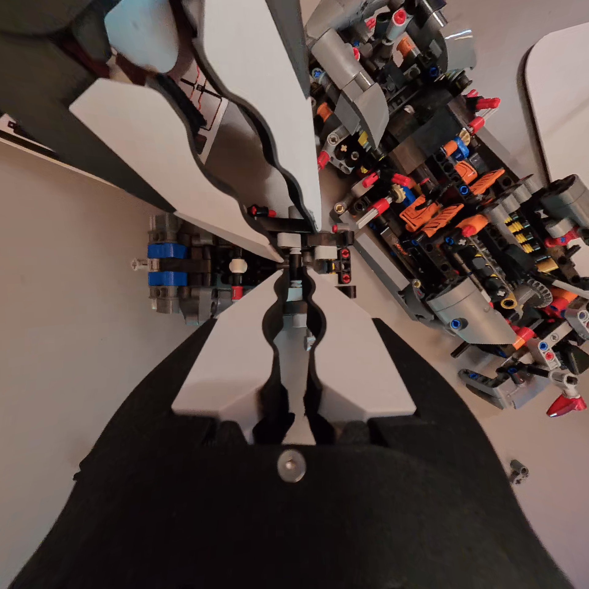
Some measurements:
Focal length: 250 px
Question: depth from camera for the spot at pixel 36,334
Give it in millimetres.
Answer: 160

Question: What is the distance between the camera and the spot at pixel 384,302 in millimetres?
Answer: 181

Question: Quick one: the spot at pixel 493,218 nearer the lens than the spot at pixel 64,448?
Answer: Yes

Question: Let me know the depth of the spot at pixel 507,292. Give it in millimetres.
Answer: 149

